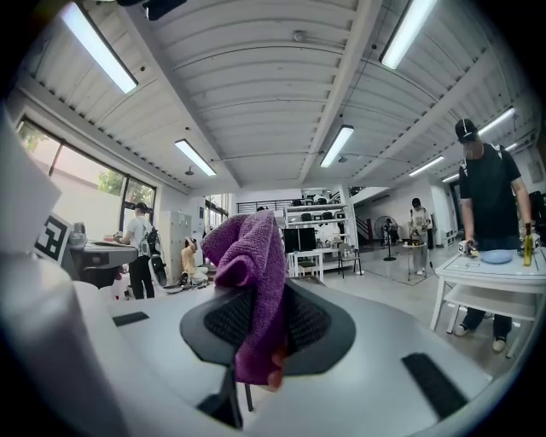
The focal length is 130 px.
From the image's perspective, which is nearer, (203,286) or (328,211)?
(203,286)

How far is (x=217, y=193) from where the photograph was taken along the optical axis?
4.14 m

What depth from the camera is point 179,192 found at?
3714 mm

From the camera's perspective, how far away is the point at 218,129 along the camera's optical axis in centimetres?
189.1

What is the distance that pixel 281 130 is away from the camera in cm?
207.0

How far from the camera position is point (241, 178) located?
12.796ft

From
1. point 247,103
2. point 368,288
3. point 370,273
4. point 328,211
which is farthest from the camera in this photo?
point 328,211

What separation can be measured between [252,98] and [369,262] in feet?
17.09

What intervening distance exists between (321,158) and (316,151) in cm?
62.8

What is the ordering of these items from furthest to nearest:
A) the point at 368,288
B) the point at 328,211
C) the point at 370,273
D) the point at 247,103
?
the point at 328,211, the point at 370,273, the point at 368,288, the point at 247,103

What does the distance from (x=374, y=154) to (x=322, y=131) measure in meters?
2.00

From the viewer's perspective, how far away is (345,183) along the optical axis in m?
4.10

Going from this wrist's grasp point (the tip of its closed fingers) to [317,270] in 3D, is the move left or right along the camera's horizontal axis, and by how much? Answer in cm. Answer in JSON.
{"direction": "right", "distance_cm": 112.1}

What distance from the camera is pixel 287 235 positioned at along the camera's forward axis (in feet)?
8.13

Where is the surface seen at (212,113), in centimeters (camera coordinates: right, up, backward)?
(-90.8, 157.2, -155.9)

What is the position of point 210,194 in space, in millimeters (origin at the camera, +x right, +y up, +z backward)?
(-2124, 772, -4137)

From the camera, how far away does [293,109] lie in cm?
163.1

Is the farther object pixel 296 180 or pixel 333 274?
pixel 296 180

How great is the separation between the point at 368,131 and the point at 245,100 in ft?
7.72

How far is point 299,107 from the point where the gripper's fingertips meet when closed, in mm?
2298

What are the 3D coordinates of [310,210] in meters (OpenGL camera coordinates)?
(1.143, 0.190, -3.802)

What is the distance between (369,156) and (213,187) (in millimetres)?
4778

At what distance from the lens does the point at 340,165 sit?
3.31 meters

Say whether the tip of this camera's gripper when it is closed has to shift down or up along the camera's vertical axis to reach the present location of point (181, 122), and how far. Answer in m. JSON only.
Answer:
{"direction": "up", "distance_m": 1.580}

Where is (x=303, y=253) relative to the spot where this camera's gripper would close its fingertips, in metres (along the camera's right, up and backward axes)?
(0.634, -0.684, -2.409)

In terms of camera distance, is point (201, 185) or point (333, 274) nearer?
point (333, 274)

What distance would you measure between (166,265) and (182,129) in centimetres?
304.7
